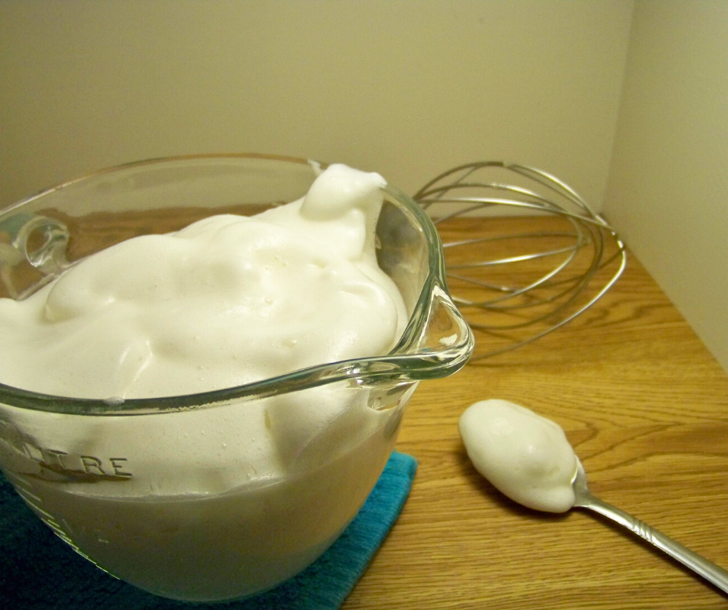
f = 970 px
[request] Camera distance of the wire whisk at (523, 257)? Roughly is fine.
[reply] 16 inches
[request] How much larger is the depth of the point at (41, 75) than that of the point at (466, 392)? Roughly is fine.
[reply] 2 inches
[request] Distance of the point at (247, 340) from camera < 8 inches? Return a boolean.
[reply] False
[request] How far is the point at (563, 179) from me, looking through this camera? Roughly is fine.
[reply] 18 inches
